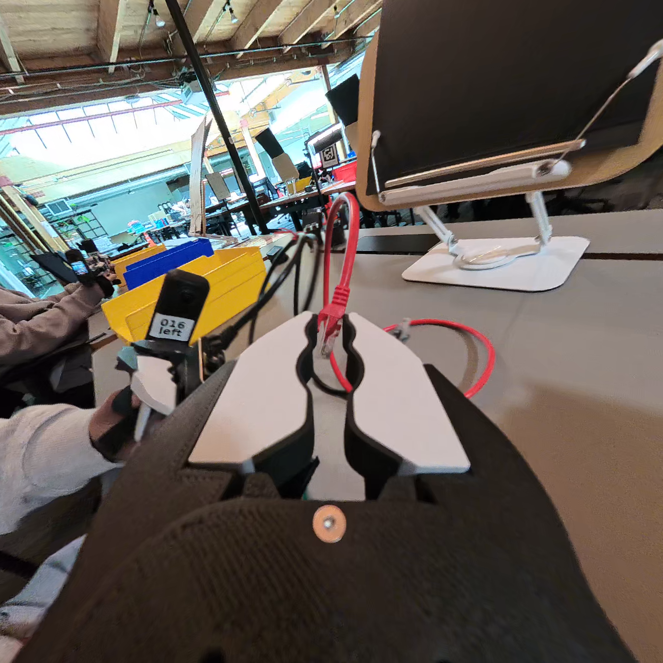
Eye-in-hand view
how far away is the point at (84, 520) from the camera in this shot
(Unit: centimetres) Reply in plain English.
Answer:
The point at (84, 520) appears at a camera distance of 113.9 cm.
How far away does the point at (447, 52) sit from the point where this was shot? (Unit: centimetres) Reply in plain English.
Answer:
The range from the camera to the point at (447, 52) is 31.7 cm.
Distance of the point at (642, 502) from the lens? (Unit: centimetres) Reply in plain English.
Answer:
The depth of the point at (642, 502) is 15.6 cm.
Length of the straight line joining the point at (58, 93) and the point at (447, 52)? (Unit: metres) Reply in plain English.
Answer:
The direct distance between the point at (58, 93) and the point at (447, 52) works out to 6.761 m.
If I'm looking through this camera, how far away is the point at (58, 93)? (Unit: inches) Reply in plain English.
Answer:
The distance between the lens and the point at (58, 93) is 168.7 in.
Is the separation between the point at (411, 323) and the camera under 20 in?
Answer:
yes
